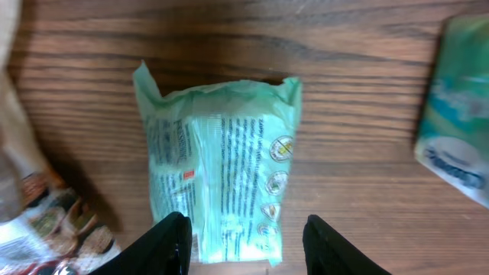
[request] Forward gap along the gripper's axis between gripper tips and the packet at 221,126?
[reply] Approx. 2.1 cm
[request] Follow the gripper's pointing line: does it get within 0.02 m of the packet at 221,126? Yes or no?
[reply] No
